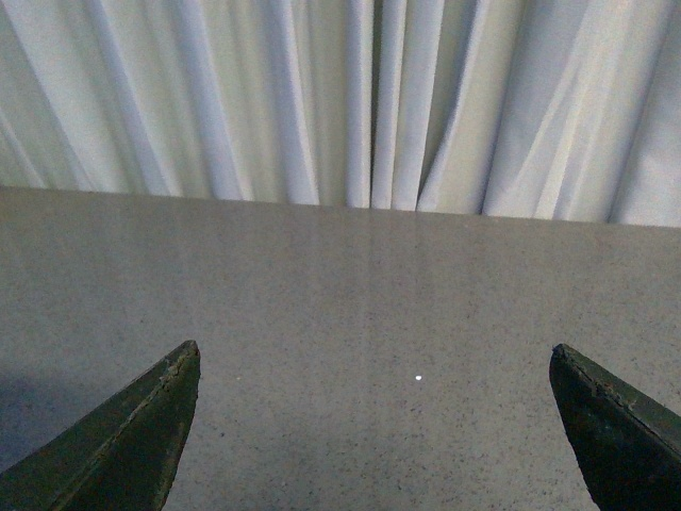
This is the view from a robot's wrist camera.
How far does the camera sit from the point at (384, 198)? That's 68.2 cm.
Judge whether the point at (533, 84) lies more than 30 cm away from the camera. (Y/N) Y
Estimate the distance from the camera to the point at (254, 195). 75.3 cm from the camera.
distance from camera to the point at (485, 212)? I'd estimate 66.0 cm.
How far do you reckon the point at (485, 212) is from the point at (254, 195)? Around 39.2 cm, point to point.
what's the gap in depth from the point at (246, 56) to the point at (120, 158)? 14.5 cm.
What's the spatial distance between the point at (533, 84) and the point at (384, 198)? I'd say 26.1 cm.
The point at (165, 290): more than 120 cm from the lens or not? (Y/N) N
